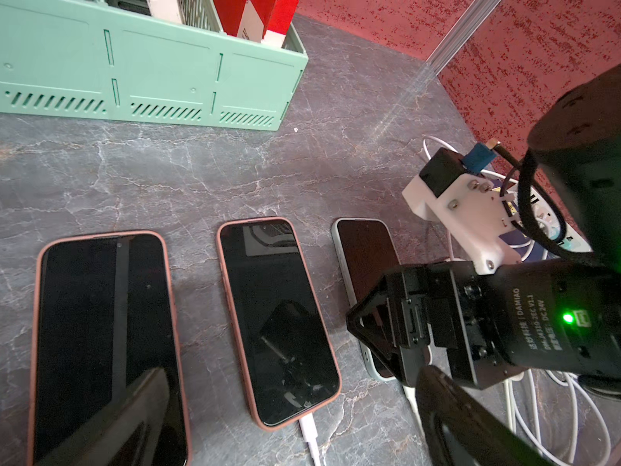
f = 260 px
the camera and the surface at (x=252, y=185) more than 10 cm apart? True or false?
true
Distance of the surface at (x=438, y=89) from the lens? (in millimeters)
approx. 627 mm
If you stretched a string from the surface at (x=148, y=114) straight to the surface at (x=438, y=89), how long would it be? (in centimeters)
approx. 62.9 cm
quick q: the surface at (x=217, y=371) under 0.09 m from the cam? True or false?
false
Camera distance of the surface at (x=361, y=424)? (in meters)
approx. 0.213 m
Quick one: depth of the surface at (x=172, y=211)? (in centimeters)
approx. 21.6 cm
